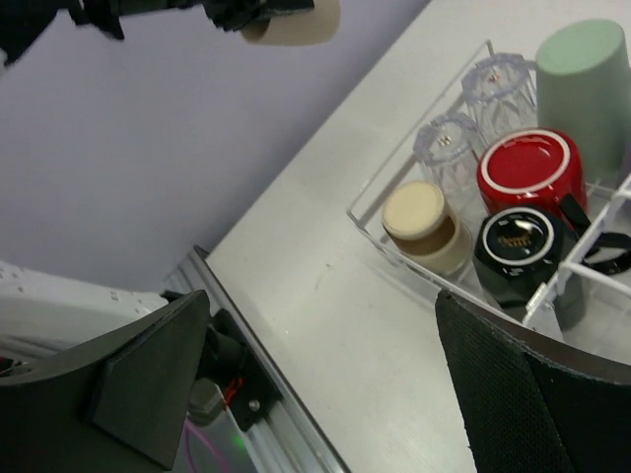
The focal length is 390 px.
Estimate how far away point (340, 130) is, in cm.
71.4
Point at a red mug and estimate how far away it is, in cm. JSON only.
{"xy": [530, 168], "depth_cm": 32.4}
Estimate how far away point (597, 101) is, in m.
0.312
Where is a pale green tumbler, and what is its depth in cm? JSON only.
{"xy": [582, 59], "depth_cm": 29.9}
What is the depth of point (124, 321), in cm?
41.1
